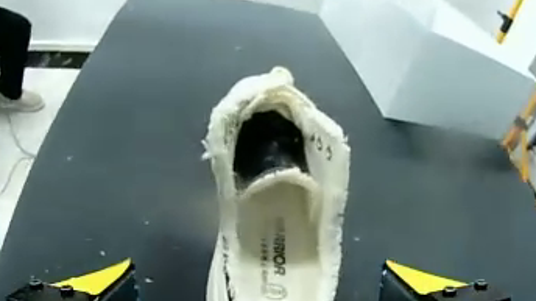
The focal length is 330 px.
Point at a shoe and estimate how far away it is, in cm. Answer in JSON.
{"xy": [279, 153], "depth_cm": 22.6}
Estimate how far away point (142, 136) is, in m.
0.306
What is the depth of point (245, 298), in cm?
17.7
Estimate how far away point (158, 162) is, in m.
0.287
